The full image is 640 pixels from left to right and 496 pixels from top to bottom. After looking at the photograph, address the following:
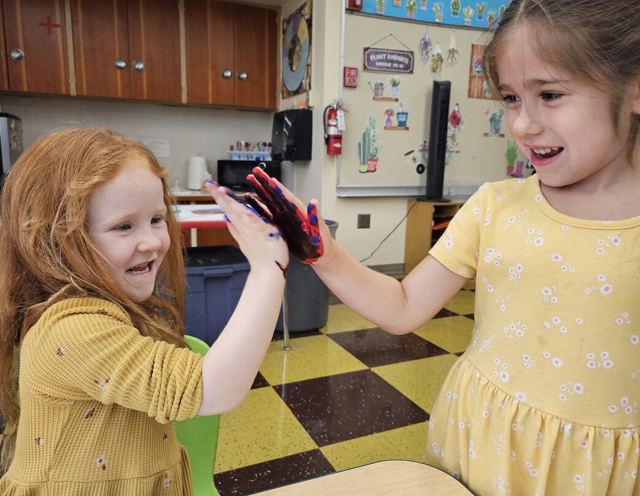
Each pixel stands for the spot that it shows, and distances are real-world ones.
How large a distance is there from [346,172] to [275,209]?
10.1ft

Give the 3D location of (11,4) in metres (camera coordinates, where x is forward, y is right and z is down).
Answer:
(3.45, -2.23, -1.76)

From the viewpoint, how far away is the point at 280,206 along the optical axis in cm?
60

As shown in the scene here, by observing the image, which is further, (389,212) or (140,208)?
(389,212)

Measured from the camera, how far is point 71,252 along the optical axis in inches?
25.4

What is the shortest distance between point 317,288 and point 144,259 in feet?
6.78

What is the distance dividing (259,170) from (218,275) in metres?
1.83

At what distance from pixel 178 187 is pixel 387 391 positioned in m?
2.93

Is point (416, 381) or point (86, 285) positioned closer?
point (86, 285)

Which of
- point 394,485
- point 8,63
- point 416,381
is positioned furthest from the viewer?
point 8,63

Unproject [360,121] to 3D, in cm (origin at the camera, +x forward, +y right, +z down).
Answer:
(361, 30, -95)

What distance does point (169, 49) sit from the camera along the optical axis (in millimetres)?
3857

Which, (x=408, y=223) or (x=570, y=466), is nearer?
(x=570, y=466)

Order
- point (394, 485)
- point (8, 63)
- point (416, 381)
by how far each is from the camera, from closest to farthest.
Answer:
point (394, 485), point (416, 381), point (8, 63)

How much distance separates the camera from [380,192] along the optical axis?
3787 mm

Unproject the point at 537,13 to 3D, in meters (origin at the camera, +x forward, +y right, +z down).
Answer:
(0.65, 0.29, -0.32)

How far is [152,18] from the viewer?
3.77m

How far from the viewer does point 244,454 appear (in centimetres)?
166

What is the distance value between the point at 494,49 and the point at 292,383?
1.75 metres

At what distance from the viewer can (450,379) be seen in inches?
33.0

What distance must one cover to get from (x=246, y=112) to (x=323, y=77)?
1.31 m

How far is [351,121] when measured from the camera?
3.58 m

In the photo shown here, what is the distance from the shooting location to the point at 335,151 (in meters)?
3.45
